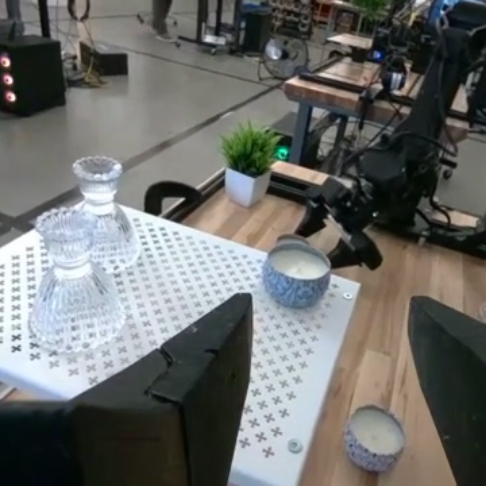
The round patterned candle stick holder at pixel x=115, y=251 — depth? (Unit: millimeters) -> 421
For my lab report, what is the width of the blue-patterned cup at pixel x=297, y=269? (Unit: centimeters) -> 6.2
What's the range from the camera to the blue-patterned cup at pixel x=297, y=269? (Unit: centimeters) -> 39.2
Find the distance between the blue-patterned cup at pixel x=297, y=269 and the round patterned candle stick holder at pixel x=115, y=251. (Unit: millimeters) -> 178
